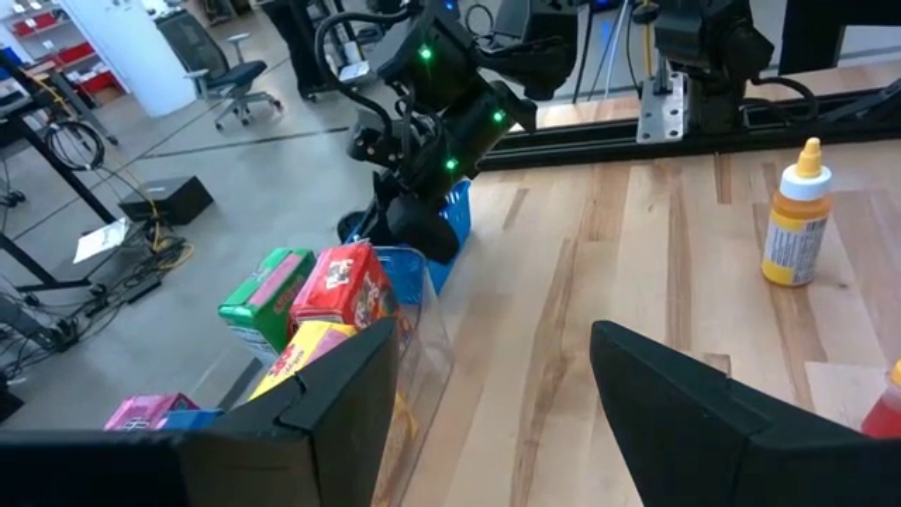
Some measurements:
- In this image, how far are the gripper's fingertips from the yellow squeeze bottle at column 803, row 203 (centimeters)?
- 30.9 centimeters
